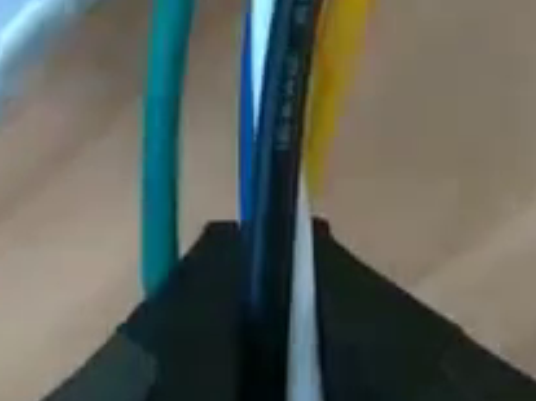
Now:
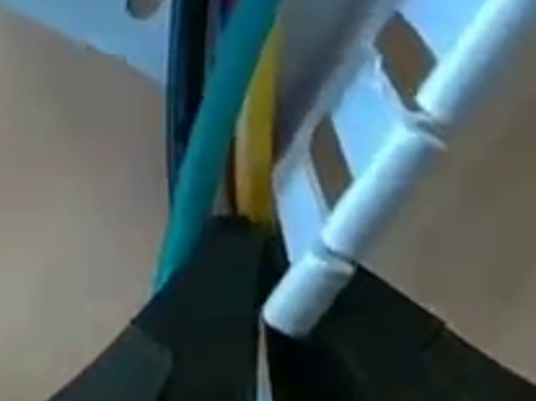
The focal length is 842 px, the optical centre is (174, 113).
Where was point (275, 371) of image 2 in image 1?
on the gripper
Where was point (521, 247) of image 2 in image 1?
out of view
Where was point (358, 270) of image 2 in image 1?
on the gripper
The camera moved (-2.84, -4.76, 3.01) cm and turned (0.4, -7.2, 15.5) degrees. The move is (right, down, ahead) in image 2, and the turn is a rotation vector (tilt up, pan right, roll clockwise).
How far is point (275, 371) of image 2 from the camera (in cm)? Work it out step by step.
Match in image 1: it moves with the camera, so can't triangulate
Depth: about 9.1 cm
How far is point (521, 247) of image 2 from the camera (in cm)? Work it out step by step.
Match in image 1: out of view, so can't triangulate
Depth: about 12.6 cm
